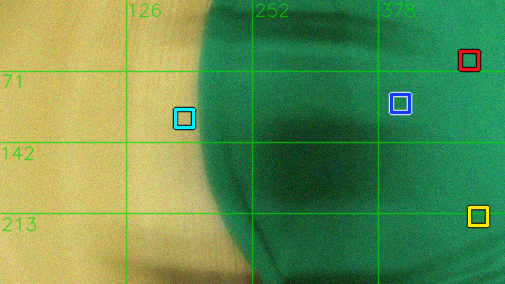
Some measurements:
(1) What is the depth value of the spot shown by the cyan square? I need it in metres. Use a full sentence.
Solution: The camera sees the spot shown by the cyan square at a depth of 0.151 metres.
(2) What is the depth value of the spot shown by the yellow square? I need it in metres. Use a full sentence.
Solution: From the lens, the spot shown by the yellow square is about 0.128 metres away.
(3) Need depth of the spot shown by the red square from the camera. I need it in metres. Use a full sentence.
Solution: The spot shown by the red square is at a depth of 0.138 metres.
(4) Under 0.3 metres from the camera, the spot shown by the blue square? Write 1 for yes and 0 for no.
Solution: 1
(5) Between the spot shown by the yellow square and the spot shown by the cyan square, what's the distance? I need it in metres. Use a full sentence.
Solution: The direct distance between the spot shown by the yellow square and the spot shown by the cyan square works out to 0.198 metres.
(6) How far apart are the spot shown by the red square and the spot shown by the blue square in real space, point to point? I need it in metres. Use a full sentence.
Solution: Measured point to point, the spot shown by the red square and the spot shown by the blue square are 0.075 metres apart.
